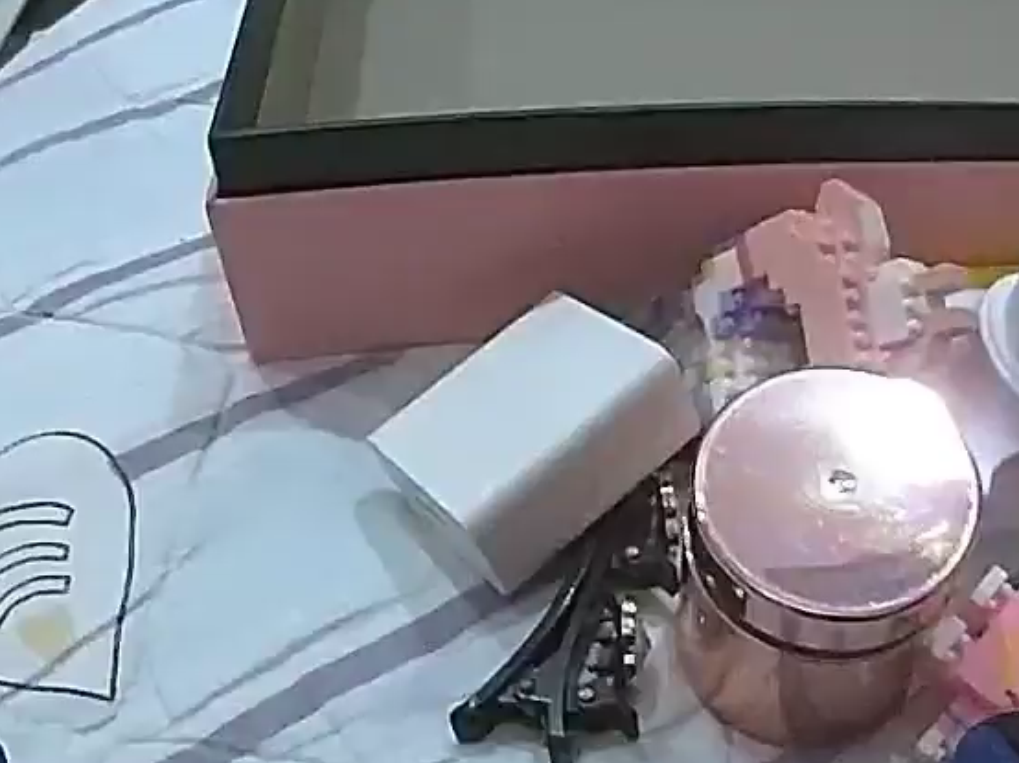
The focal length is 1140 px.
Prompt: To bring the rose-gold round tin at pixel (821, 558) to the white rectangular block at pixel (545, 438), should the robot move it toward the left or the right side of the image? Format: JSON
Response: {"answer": "left"}

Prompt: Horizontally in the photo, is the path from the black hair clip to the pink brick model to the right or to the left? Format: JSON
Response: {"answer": "right"}

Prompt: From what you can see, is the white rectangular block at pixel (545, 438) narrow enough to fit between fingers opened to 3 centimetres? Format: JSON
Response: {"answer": false}

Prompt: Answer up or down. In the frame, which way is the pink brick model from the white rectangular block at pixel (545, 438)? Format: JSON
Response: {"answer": "up"}

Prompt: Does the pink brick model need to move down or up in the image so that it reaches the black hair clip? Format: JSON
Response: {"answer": "down"}

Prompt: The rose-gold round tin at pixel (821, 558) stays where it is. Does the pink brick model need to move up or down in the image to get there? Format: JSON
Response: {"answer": "down"}

